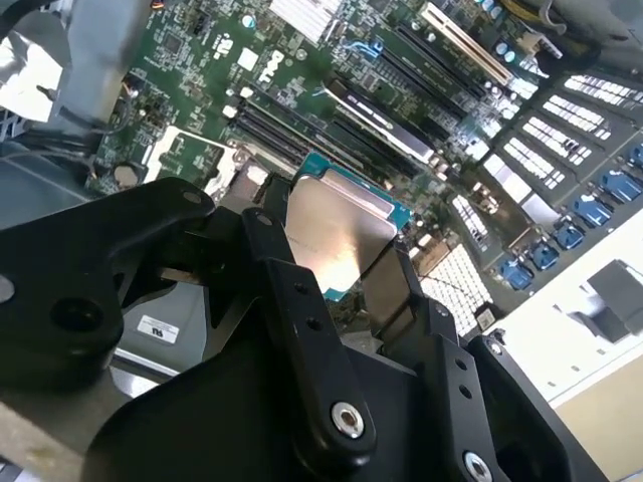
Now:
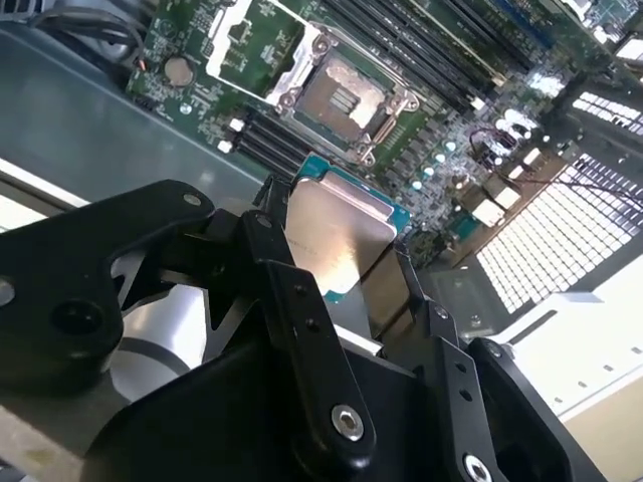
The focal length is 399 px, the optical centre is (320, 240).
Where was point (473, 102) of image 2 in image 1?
hidden
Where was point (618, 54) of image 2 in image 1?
[484, 164]
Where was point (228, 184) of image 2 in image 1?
hidden
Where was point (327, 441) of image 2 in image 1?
on the gripper
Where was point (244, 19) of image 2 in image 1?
[177, 137]
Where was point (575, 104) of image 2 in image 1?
[453, 202]
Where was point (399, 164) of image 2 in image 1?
hidden
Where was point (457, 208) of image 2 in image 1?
hidden
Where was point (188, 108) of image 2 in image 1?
hidden
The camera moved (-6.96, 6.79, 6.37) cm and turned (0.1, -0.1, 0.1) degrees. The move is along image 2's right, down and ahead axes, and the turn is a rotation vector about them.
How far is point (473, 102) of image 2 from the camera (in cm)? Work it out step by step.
Same point in image 1: hidden, so can't triangulate
Estimated depth ≈ 29.0 cm
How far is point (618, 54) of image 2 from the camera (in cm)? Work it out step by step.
Same point in image 1: (484, 164)
Lens distortion: small
With the camera's turn undone = (484, 164) rotated by (-0.1, 0.1, -0.1) degrees = (485, 164)
Parallax in x = 485 - 618 = -133 px
Pixels from centre = 485 - 320 = 165 px
Depth = (focal length · move right - pixels from centre · move ahead) / parallax = (399 · (-6.96) - 165 · 6.37) / (-133) = (-2777.04 - 1051.05) / (-133) = -3828.09 / (-133) = 28.8 cm
